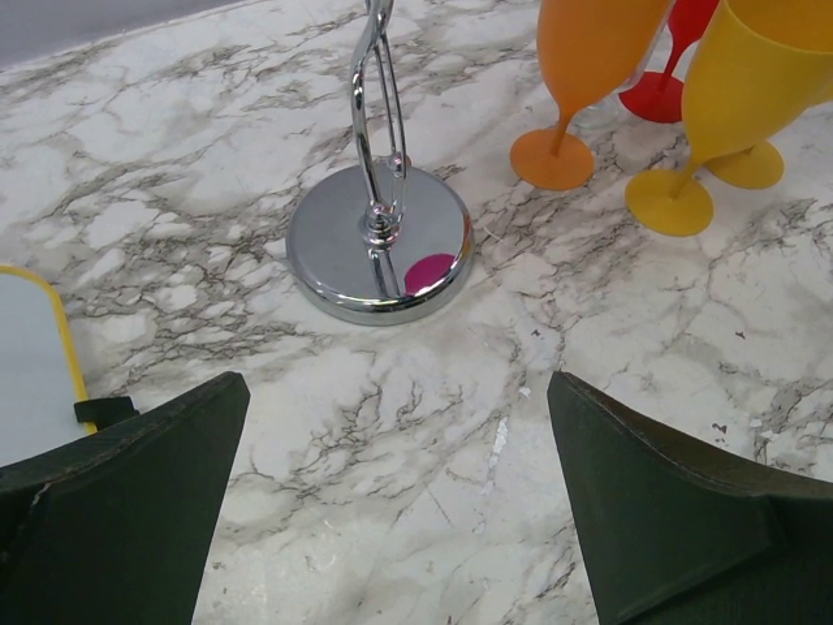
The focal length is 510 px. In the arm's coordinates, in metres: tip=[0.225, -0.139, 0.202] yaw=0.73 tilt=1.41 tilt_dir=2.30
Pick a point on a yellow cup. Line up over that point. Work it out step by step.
Yellow cup: pixel (762, 64)
Spot straight below the gripper: (407, 507)
Error right in the image: about 0.200 m
Error up in the image: about 0.210 m
Image right, in the arm's axes = (cos(yaw), sin(yaw)) = (cos(0.73), sin(0.73)) = (0.745, 0.667)
Image up, in the arm's axes = (-sin(yaw), cos(yaw)) = (-0.667, 0.745)
Move = error right * image right + error up * image up = 0.200 * (0.745, 0.667) + 0.210 * (-0.667, 0.745) = (0.009, 0.290) m
Target = tip + move = (0.225, -0.139) + (0.009, 0.290) = (0.234, 0.151) m
Distance to move = sqrt(0.009^2 + 0.290^2) = 0.290 m
Lined up before moving (within 0.02 m)? 0.290 >= 0.02, so no
